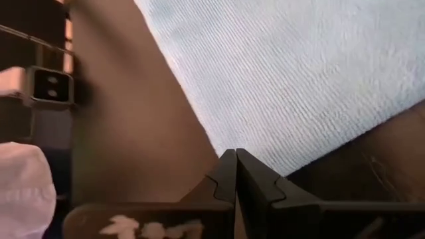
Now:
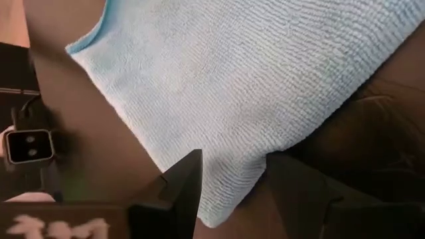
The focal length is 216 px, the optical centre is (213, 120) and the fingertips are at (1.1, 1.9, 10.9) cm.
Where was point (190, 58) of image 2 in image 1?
[259, 26]
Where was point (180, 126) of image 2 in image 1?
[234, 90]
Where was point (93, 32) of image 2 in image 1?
out of view
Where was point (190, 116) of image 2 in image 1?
[246, 83]
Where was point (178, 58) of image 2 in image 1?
[245, 22]
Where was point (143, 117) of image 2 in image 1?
[196, 74]
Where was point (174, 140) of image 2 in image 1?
[226, 103]
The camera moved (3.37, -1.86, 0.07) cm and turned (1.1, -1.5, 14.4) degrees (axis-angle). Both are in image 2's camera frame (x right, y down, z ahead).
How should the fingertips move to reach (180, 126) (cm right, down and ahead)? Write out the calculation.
In image 1: (234, 90)
Lens distortion: small
Without the rotation = (234, 90) rotated by (-1.1, 1.5, -14.4) degrees = (232, 89)
Parallax in x = 232 - 180 = 52 px
Pixels from centre = 232 - 213 = 19 px
Depth = (focal length * move right - pixels from centre * move ahead) / parallax = (216 * 3.37 - 19 * 0.07) / 52 = (727.92 - 1.33) / 52 = 726.59 / 52 = 14.0 cm
Right of the camera = (x - centre x) * depth / focal length = (180 - 213) * 14.0 / 216 = -2.1 cm
Down from the camera = (y - centre y) * depth / focal length = (126 - 120) * 14.0 / 216 = 0.4 cm
From the fingertips = (right, down, depth) - fingertips = (-2.1, 0.4, 14.0) - (1.1, 1.9, 10.9) = (-3.2, -1.5, 3.1) cm
Between the fingers? no
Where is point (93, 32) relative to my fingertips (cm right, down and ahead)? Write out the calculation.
In image 1: out of view, so can't triangulate
Estimated depth ≈ 18.9 cm
Right of the camera ≈ -10.6 cm
Down from the camera ≈ -7.9 cm
From the fingertips = (right, down, depth) - fingertips = (-10.6, -7.9, 18.9) - (1.1, 1.9, 10.9) = (-11.7, -9.8, 8.0) cm
Between the fingers? no
